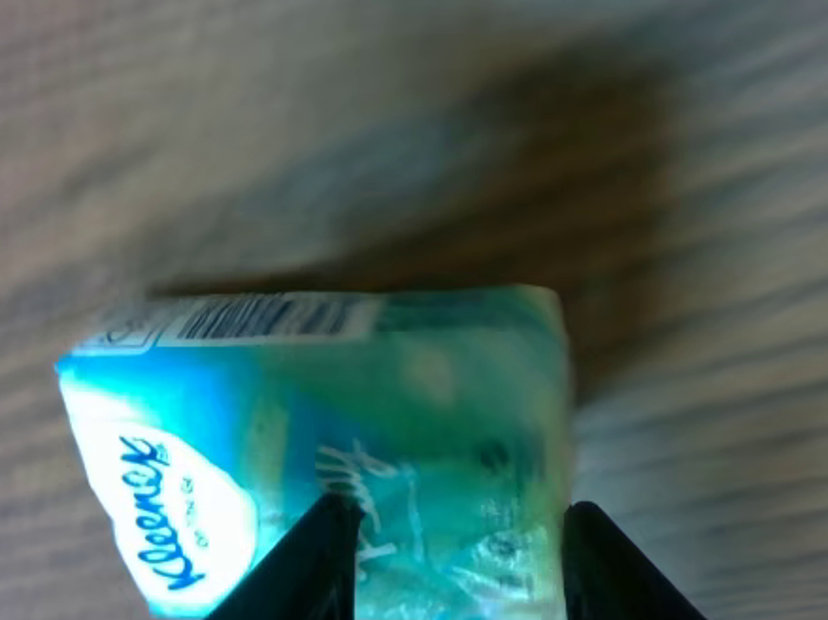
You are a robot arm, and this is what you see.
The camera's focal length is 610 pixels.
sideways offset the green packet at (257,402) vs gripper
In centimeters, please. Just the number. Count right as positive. -3.1
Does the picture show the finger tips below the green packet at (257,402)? yes
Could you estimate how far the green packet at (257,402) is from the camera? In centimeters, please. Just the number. 8.6
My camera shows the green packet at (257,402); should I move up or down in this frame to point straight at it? up
